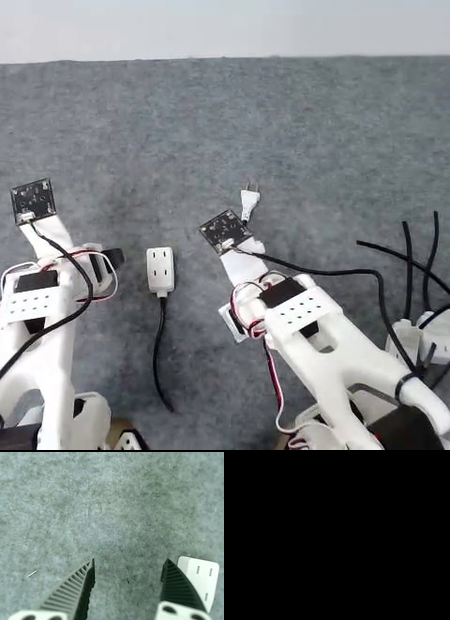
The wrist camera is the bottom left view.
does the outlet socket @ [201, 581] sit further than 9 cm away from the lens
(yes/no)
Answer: yes
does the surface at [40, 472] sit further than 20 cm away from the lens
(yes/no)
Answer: no
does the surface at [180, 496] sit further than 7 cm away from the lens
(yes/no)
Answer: yes
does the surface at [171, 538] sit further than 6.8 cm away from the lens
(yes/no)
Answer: yes
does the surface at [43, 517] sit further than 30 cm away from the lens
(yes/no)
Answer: no
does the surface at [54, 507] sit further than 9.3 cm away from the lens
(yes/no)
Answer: yes
